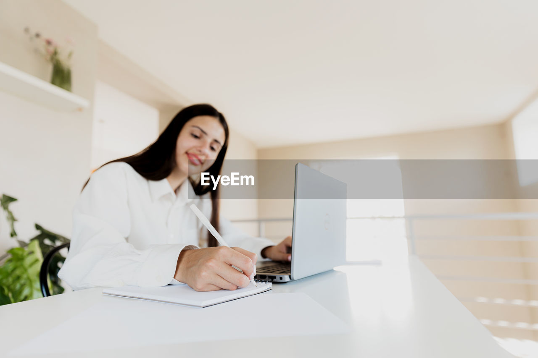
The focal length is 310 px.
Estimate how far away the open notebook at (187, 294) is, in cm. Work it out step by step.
Opposite edges: (103, 293), (271, 287)
True size: about 27.4 cm
Size in the image = sqrt((271 - 103)^2 + (293 - 287)^2) = 168 px
Depth = focal length * true size / size in the image = 310 * 27.4 / 168 = 50.6 cm
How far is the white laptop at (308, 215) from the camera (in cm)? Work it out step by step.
Opposite edges: (321, 172), (278, 282)
True size: about 26.3 cm
Size in the image = sqrt((321 - 278)^2 + (282 - 172)^2) = 118 px
Depth = focal length * true size / size in the image = 310 * 26.3 / 118 = 69.1 cm
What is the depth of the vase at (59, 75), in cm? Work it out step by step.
Opposite edges: (56, 60), (70, 91)
True size: about 20.5 cm
Size in the image = sqrt((70 - 56)^2 + (91 - 60)^2) = 34 px
Depth = focal length * true size / size in the image = 310 * 20.5 / 34 = 186.9 cm
